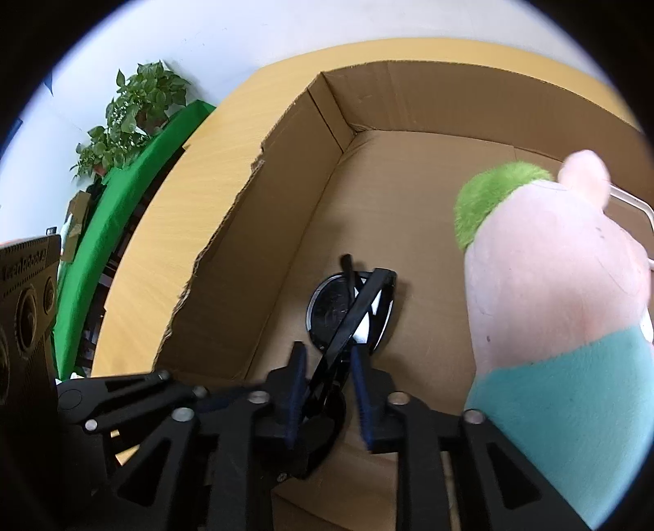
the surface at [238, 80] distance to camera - 611 mm
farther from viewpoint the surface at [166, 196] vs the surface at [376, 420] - the surface at [166, 196]
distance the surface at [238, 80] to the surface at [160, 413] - 952 mm
